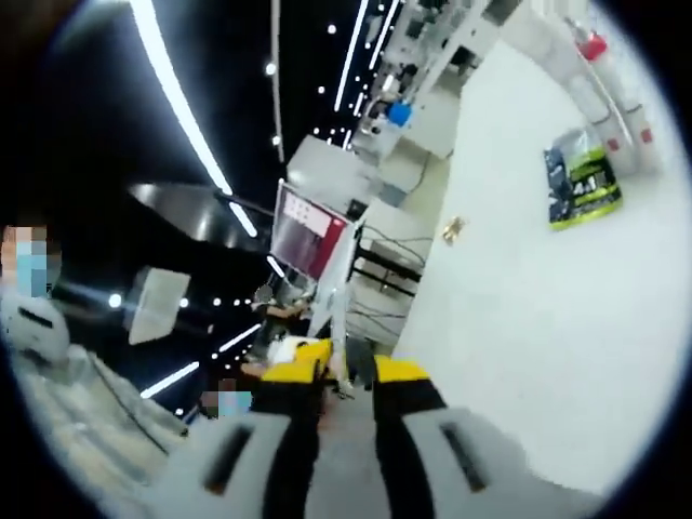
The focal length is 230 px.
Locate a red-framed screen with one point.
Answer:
(308, 228)

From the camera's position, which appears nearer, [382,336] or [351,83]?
[382,336]

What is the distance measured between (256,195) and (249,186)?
0.378m

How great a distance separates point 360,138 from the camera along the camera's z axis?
15.046 feet

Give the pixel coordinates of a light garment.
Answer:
(48,367)

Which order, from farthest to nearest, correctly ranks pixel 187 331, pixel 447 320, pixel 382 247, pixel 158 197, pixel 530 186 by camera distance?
1. pixel 187 331
2. pixel 382 247
3. pixel 158 197
4. pixel 447 320
5. pixel 530 186

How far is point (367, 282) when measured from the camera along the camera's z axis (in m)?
1.887

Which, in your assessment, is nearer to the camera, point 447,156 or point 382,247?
point 382,247

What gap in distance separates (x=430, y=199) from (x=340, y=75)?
404.9 cm

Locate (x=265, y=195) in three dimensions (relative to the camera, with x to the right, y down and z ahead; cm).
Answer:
(-171.8, -132.4, 446.4)

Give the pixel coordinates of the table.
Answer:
[540,325]

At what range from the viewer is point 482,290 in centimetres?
29.2

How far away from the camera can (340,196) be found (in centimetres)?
436.1

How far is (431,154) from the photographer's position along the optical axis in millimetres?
3337

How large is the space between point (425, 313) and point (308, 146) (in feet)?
15.862

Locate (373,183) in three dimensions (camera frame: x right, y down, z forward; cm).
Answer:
(51.9, -142.6, 416.7)

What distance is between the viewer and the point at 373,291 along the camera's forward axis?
1803mm

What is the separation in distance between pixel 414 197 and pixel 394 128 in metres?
1.169

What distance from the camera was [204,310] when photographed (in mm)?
3678

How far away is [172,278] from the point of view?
2030 millimetres
